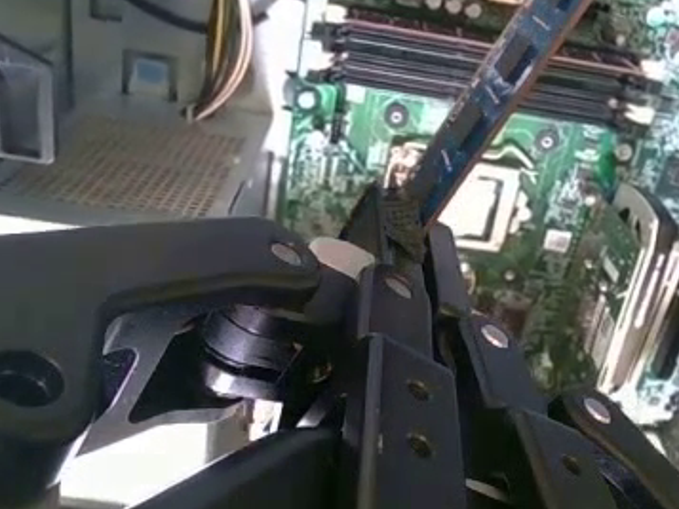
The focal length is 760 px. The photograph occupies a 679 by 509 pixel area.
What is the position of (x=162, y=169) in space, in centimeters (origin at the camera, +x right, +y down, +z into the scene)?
(-6.8, -3.2, 29.4)

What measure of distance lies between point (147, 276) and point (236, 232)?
0.069 ft

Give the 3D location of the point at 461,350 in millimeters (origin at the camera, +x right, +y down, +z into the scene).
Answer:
(19, 15, 119)

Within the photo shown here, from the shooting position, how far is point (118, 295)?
85mm

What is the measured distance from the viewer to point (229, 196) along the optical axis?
11.00 inches

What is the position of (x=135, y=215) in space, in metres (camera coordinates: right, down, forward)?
(-0.067, -0.013, 0.253)

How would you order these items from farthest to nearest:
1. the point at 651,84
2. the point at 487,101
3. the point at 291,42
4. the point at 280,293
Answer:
the point at 291,42, the point at 651,84, the point at 487,101, the point at 280,293

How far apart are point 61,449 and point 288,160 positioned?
0.32 m

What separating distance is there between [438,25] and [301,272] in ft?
0.83

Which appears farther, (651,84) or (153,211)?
(651,84)

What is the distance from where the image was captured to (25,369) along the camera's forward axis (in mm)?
71

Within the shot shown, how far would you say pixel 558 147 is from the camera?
36.7 centimetres

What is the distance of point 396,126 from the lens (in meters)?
0.37

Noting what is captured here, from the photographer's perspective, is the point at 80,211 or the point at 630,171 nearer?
the point at 80,211

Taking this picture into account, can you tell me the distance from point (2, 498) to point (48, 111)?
0.18 m

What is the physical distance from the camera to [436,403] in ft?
0.30

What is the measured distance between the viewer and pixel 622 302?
12.80 inches

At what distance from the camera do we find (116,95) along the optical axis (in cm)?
37.3

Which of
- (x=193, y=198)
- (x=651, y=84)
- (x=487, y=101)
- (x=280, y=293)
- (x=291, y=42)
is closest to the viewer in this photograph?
(x=280, y=293)

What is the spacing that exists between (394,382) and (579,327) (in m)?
0.30

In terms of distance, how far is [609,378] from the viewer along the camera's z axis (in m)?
0.34

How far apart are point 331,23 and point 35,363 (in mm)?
282

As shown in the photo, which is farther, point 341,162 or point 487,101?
point 341,162
